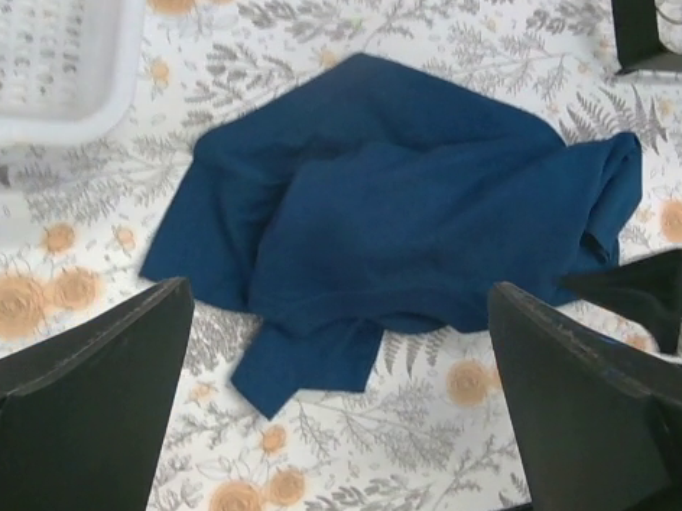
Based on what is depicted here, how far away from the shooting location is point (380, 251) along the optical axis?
0.44 m

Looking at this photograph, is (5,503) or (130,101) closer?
(5,503)

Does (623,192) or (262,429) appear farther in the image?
(623,192)

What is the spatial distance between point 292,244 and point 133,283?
122 mm

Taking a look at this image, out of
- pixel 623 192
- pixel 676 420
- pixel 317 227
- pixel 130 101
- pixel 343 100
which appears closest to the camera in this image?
pixel 676 420

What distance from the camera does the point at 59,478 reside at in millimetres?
85

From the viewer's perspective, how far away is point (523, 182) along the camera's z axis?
1.506 feet

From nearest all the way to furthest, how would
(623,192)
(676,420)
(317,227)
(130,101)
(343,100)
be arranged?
1. (676,420)
2. (130,101)
3. (317,227)
4. (343,100)
5. (623,192)

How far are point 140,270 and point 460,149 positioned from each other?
0.27 meters

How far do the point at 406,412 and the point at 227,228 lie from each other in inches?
8.41

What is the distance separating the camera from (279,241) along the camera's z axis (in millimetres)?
418

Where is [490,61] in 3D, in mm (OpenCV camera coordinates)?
(141, -183, 522)

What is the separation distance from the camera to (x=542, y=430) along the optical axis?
0.366 feet

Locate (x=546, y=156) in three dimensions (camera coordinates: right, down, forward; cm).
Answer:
(17.4, -8.4, 47.5)

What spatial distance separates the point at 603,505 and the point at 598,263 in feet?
1.55

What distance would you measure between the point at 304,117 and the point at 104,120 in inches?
6.91

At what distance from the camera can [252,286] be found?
0.42m

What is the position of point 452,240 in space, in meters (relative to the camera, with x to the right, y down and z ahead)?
(0.088, -0.012, 0.444)

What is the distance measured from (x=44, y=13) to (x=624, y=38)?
0.51 meters

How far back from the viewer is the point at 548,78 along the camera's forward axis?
1.775 ft

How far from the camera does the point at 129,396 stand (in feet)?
0.36

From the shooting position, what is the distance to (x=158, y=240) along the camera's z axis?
425 mm
